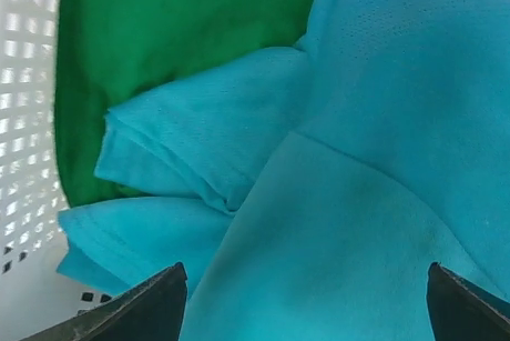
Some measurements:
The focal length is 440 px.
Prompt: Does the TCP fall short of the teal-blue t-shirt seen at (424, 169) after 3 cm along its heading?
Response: yes

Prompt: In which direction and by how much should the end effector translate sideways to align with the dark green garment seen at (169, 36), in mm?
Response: left: 59 mm

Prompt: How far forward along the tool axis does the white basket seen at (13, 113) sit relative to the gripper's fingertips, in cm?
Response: approx. 6.7 cm

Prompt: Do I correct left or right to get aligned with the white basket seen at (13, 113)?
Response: left

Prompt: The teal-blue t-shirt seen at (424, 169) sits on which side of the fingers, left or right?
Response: right

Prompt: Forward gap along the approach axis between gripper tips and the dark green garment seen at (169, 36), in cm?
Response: approx. 10.0 cm

